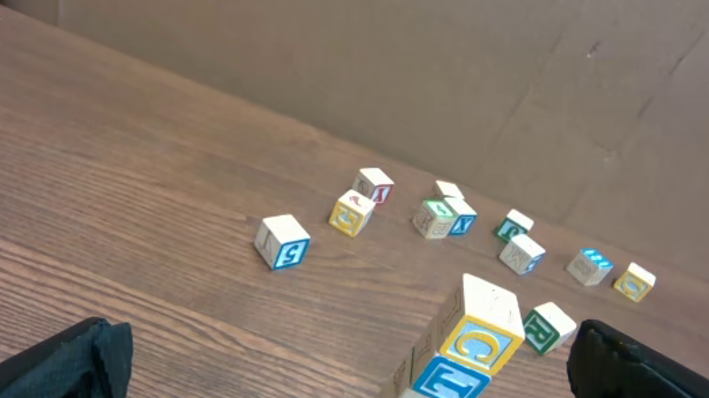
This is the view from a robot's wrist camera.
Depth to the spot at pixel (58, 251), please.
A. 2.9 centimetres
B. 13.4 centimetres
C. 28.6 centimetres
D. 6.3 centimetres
C
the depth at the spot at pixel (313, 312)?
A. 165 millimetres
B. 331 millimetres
B
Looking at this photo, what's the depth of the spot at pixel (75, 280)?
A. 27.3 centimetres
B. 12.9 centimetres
A
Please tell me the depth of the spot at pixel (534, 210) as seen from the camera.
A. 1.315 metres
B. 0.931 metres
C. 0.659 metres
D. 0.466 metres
C
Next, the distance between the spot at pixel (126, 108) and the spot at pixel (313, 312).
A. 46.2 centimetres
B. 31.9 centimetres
B
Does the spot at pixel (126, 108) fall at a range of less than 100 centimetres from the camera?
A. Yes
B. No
A
